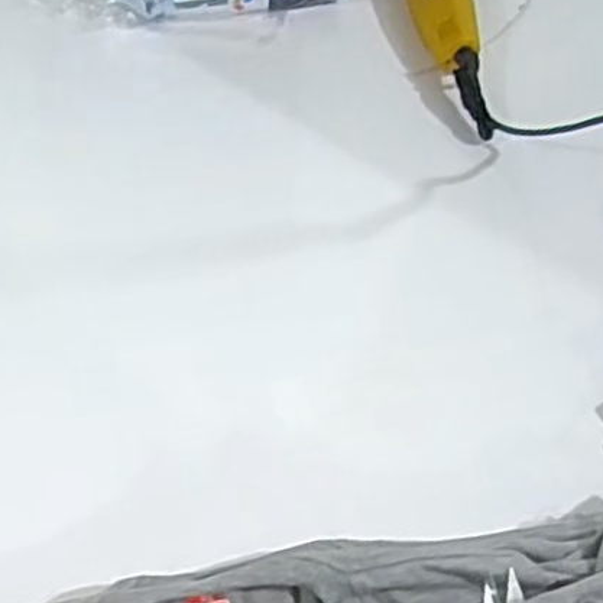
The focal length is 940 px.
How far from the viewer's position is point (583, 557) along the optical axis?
2.033 feet

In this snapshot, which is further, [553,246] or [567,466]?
[553,246]

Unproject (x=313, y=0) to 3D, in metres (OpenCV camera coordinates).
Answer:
(0.012, -0.325, 1.042)

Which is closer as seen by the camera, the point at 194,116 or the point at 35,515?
the point at 35,515

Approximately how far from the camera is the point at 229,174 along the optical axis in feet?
2.896

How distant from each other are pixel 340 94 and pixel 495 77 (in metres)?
0.173

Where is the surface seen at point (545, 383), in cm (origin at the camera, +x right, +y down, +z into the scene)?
(19.9, 6.8, 77.6)

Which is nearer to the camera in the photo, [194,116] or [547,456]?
[547,456]

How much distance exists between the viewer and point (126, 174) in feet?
2.873

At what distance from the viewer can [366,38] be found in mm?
1028

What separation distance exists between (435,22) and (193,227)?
0.352 m

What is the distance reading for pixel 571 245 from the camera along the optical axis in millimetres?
870

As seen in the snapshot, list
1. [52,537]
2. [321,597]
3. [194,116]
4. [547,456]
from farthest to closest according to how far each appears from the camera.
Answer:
[194,116]
[547,456]
[52,537]
[321,597]

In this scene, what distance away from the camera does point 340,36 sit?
1023 mm

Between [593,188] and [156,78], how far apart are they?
446mm

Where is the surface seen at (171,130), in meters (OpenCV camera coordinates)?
(-0.127, -0.166, 0.926)

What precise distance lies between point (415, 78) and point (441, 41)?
0.161 ft

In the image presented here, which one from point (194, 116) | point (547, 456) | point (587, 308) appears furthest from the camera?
point (194, 116)

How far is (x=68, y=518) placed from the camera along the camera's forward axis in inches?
26.37

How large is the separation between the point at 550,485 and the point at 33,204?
496 millimetres

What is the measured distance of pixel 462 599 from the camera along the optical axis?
0.609 metres

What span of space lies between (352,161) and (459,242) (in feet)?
0.425

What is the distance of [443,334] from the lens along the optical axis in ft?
2.622
